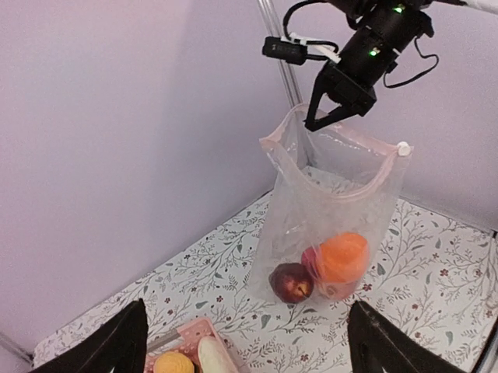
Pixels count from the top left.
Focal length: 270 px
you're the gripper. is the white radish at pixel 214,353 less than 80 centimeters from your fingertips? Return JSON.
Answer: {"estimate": true}
